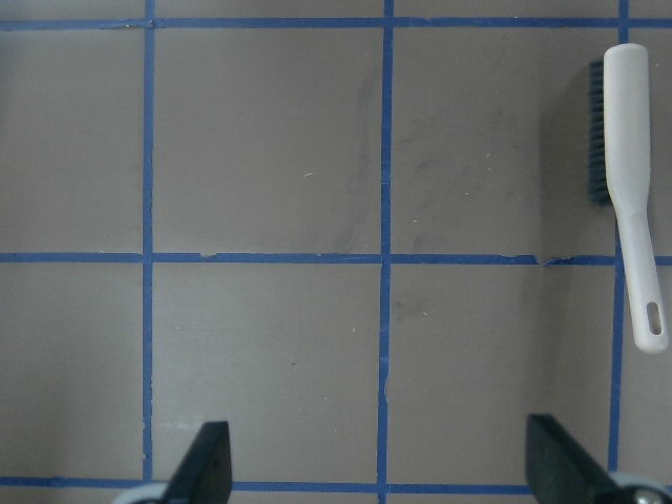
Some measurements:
Measured from the fingertips, the brush handle @ (626, 60) is 0.435 m away.
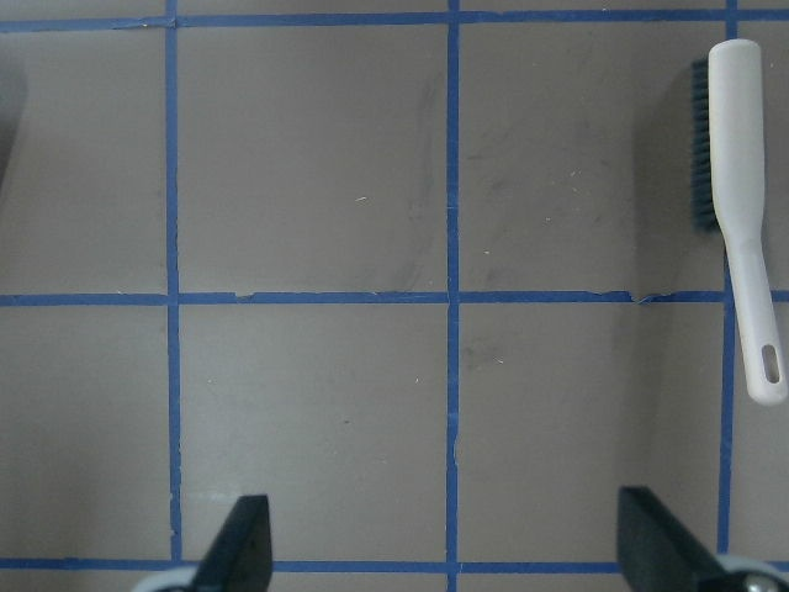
Measured from the fingertips, the brush handle @ (735, 61) is 0.435 m away.
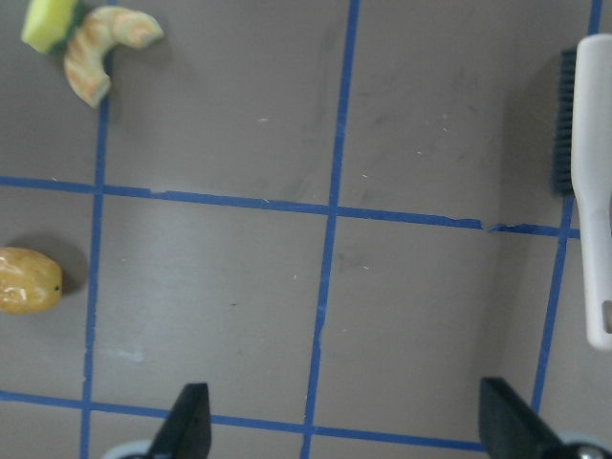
Measured from the fingertips, the brush handle @ (591, 121) is 0.362 m away.
